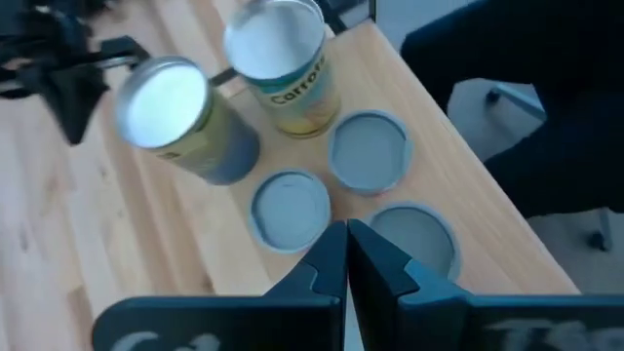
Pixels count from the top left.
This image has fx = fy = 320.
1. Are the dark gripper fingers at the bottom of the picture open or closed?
The gripper is closed, with its two fingers touching.
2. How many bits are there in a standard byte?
Eight bits
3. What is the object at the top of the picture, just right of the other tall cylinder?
It is a can with a colourful label and a silvery lid.
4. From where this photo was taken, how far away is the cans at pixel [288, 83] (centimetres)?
about 20.4 cm
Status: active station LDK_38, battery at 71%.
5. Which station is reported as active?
The active station is LDK_38.
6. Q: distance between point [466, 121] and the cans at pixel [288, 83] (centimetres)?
about 112.7 cm
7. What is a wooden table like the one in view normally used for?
Putting things on
